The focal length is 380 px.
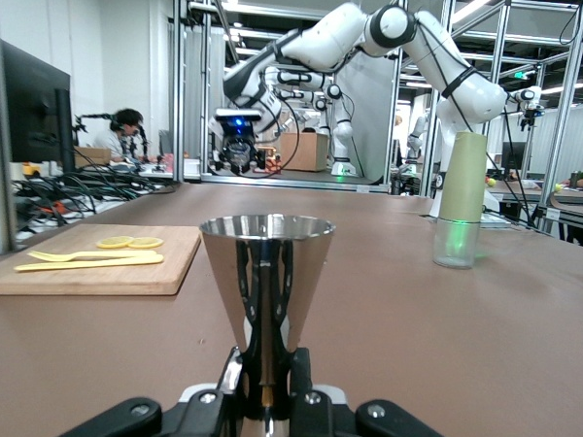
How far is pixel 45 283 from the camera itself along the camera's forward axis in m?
0.442

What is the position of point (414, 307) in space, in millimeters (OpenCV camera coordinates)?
(156, 113, 475)

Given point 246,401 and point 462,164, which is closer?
point 246,401

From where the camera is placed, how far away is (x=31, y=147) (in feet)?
3.642

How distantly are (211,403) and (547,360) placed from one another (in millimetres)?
377

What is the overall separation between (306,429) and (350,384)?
229 mm

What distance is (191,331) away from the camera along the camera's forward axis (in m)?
0.377

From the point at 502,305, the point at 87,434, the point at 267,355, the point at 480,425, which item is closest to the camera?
the point at 87,434

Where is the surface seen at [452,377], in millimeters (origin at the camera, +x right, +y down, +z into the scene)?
(141, 139, 324)

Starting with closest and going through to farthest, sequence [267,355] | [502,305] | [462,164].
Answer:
[267,355], [502,305], [462,164]

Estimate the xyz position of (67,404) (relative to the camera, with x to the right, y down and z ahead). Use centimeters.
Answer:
(-15.9, 13.2, 26.2)

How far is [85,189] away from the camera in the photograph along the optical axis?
1120 millimetres

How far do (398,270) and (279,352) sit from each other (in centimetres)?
53.6

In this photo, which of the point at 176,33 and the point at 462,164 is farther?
the point at 176,33

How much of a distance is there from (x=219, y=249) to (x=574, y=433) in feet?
1.003

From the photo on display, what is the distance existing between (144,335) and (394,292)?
32.8 cm

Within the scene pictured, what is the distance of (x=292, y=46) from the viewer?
3.195 feet

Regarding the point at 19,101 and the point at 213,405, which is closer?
the point at 213,405

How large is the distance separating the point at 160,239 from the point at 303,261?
59.2 cm

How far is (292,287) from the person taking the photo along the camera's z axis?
113 millimetres

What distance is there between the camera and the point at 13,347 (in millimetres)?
330

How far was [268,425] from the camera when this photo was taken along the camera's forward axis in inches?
4.92

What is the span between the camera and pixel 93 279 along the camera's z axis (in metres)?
0.455
